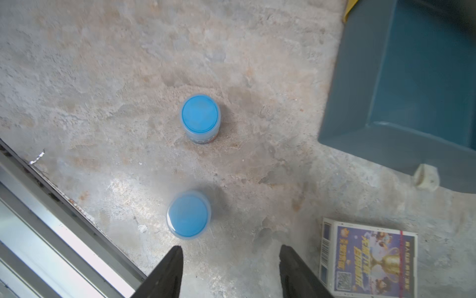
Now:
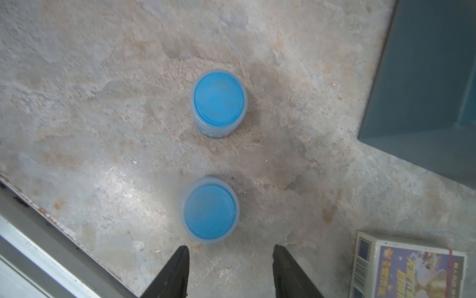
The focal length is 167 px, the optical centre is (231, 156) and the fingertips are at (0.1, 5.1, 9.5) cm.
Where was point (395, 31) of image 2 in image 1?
[340, 58]
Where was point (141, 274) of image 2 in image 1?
[144, 252]
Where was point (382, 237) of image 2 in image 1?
[341, 220]
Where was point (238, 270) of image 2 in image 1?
[222, 250]
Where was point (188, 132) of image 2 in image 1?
[181, 140]
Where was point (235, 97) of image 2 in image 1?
[211, 112]
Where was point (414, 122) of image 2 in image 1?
[350, 125]
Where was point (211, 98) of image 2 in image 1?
[194, 114]
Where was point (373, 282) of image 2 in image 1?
[334, 257]
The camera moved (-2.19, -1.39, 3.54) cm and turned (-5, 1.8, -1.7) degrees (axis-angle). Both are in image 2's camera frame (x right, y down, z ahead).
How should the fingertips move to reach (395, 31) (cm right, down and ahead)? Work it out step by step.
Same point in image 1: (340, 58)
Lens distortion: small
Corrected for the turn = (340, 58) rotated by (5, -1.8, 1.7) degrees = (342, 43)
Disparity in x = 342 − 395 = -53 px
Pixels from centre = 342 − 231 = 111 px
Depth = (focal length × move right − pixels from centre × move ahead) / disparity = (167 × (-2.19) − 111 × 3.54) / (-53) = (-365.73 − 392.94) / (-53) = -758.67 / (-53) = 14.3 cm
Right of the camera ≈ 14.0 cm
Down from the camera ≈ -10.0 cm
Offset = (right, down, depth) − fingertips = (14.0, -10.0, 14.3) − (0.1, 5.1, 9.5) = (13.9, -15.1, 4.8) cm
Between the fingers? no
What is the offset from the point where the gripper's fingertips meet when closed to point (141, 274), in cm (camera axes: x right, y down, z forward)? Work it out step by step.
Same point in image 1: (144, 252)
Lens distortion: small
Corrected for the turn = (144, 252) rotated by (5, -1.8, 1.7) degrees = (139, 232)
Disparity in y = 232 − 274 = -42 px
Pixels from centre = 232 − 156 = 76 px
Depth = (focal length × move down − pixels from centre × move ahead) / disparity = (167 × (-1.39) − 76 × 3.54) / (-42) = (-232.13 − 269.04) / (-42) = -501.17 / (-42) = 11.9 cm
Right of the camera ≈ -6.4 cm
Down from the camera ≈ 7.9 cm
Offset = (right, down, depth) − fingertips = (-6.4, 7.9, 11.9) − (0.1, 5.1, 9.5) = (-6.5, 2.8, 2.4) cm
Between the fingers? no
